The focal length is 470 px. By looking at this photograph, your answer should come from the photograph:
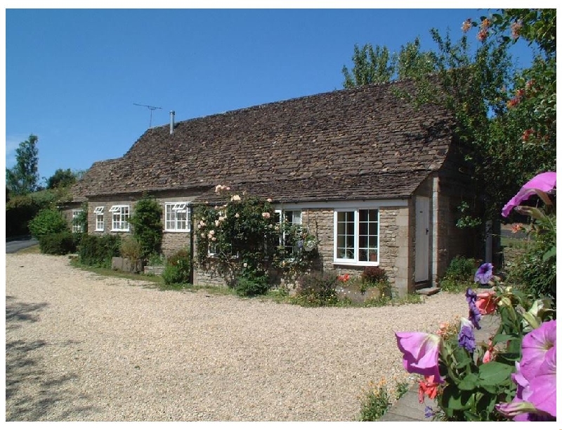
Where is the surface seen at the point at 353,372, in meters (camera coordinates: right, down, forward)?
(0.89, 1.95, 5.80)

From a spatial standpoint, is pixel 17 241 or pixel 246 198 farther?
pixel 17 241

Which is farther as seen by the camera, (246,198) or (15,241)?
(15,241)

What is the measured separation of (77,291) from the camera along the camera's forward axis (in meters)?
13.4

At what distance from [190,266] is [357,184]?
651cm

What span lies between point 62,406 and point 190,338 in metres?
2.90

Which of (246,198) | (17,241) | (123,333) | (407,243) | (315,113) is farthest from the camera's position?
(17,241)

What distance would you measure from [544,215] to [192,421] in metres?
3.79

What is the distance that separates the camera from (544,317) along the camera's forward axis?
2.17m

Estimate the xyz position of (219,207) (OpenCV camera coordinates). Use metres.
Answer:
(-1.88, -0.24, 14.27)

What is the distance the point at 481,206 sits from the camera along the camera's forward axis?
1488 centimetres

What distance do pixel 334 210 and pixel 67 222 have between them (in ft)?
75.3

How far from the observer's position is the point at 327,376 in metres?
5.66

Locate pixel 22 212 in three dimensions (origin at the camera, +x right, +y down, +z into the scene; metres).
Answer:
(-20.14, -0.16, 36.47)

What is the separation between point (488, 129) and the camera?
1313 cm

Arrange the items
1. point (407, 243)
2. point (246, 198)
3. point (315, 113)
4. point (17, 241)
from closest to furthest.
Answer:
point (407, 243)
point (246, 198)
point (315, 113)
point (17, 241)

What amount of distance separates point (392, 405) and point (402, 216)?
8054 mm

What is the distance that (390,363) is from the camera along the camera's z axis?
6.14 m

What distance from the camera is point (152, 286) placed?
14797 millimetres

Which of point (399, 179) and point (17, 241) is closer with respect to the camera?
point (399, 179)

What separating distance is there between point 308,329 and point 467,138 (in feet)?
27.6

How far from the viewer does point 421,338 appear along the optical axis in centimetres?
195

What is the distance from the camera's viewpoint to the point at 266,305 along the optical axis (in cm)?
1116
